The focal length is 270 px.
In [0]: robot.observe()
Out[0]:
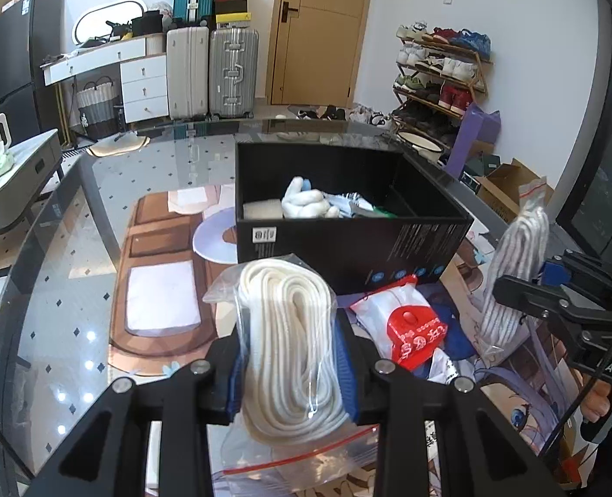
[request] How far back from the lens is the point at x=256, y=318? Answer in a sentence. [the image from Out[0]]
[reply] In camera coordinates, the point at x=256, y=318 has a depth of 10.2 centimetres.
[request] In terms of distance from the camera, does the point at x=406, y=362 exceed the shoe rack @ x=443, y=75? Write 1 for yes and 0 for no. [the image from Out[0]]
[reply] 0
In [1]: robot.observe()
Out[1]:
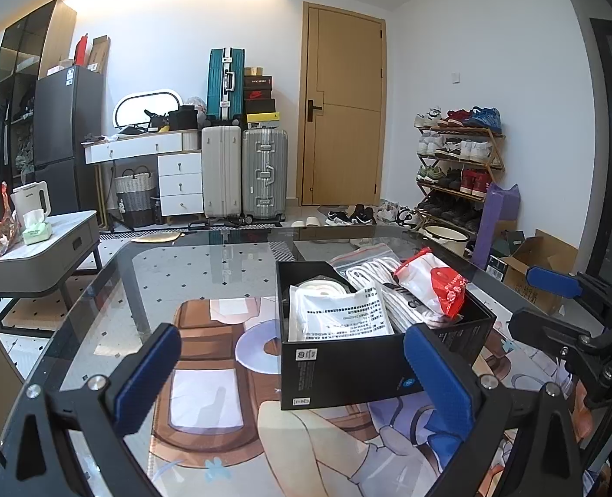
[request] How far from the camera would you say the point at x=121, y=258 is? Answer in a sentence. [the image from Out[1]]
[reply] The distance between the lens and the point at x=121, y=258 is 41.2 centimetres.
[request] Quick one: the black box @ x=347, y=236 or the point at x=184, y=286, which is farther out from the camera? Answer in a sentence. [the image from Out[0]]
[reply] Between the black box @ x=347, y=236 and the point at x=184, y=286, the one that lies farther from the camera is the point at x=184, y=286.
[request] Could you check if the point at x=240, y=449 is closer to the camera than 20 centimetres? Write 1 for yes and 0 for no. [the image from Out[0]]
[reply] 1
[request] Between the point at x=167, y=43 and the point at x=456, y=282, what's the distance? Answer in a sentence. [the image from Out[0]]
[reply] The real-world distance between the point at x=167, y=43 and the point at x=456, y=282 is approximately 202.9 centimetres.
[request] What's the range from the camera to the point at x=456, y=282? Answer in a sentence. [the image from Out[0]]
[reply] By my estimate, the point at x=456, y=282 is 23.4 centimetres from the camera.
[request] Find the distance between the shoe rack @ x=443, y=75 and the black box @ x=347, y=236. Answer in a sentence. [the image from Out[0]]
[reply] Measured point to point, the shoe rack @ x=443, y=75 and the black box @ x=347, y=236 are 169.8 centimetres apart.
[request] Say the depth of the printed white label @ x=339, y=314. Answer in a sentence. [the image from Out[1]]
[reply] The printed white label @ x=339, y=314 appears at a camera distance of 20.2 centimetres.
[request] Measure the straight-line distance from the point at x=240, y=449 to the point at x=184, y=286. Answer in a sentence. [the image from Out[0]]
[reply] The point at x=240, y=449 and the point at x=184, y=286 are 12.6 centimetres apart.
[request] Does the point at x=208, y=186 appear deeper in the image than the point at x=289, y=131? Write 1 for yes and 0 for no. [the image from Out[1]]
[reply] 0
